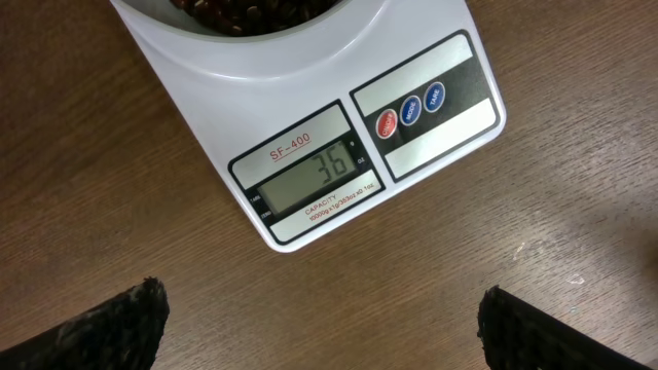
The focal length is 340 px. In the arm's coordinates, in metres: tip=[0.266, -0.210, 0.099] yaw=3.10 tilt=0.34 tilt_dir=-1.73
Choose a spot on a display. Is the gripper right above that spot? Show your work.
Display: at (327, 165)
Going straight down, the gripper lands at: (321, 226)
Gap right in the picture: about 0.003 m
Gap up in the picture: about 0.034 m
Picture right, in the arm's axes = (cos(yaw), sin(yaw)) = (cos(3.10), sin(3.10)) = (-0.999, 0.042)
Picture up, in the arm's axes = (-sin(yaw), cos(yaw)) = (-0.042, -0.999)
Move = gap right * picture right + gap up * picture up = 0.003 * (-0.999, 0.042) + 0.034 * (-0.042, -0.999) = (-0.004, -0.034) m
Target = tip + move = (0.266, -0.210) + (-0.004, -0.034) = (0.262, -0.244) m
Length of the move = sqrt((-0.004)^2 + (-0.034)^2) = 0.034 m
Lined up (within 0.02 m)? 0.034 >= 0.02, so no
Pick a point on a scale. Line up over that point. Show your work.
Scale: at (336, 106)
Going straight down, the gripper lands at: (321, 226)
Gap right in the picture: about 0.007 m
Gap up in the picture: about 0.065 m
Picture right, in the arm's axes = (cos(yaw), sin(yaw)) = (cos(3.10), sin(3.10)) = (-0.999, 0.042)
Picture up, in the arm's axes = (-sin(yaw), cos(yaw)) = (-0.042, -0.999)
Move = gap right * picture right + gap up * picture up = 0.007 * (-0.999, 0.042) + 0.065 * (-0.042, -0.999) = (-0.010, -0.065) m
Target = tip + move = (0.266, -0.210) + (-0.010, -0.065) = (0.256, -0.275) m
Length of the move = sqrt((-0.010)^2 + (-0.065)^2) = 0.066 m
Already lined up (within 0.02 m)? 0.066 >= 0.02, so no
